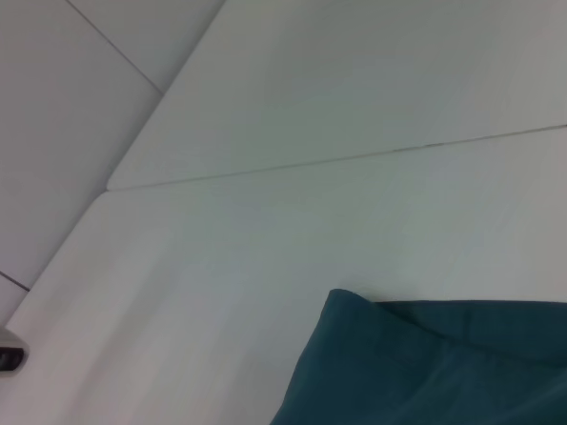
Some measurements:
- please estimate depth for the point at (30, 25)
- 847 millimeters
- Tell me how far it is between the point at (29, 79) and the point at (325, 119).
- 484 millimeters
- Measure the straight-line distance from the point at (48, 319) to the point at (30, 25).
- 423 millimeters
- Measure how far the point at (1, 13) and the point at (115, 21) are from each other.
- 174 millimeters
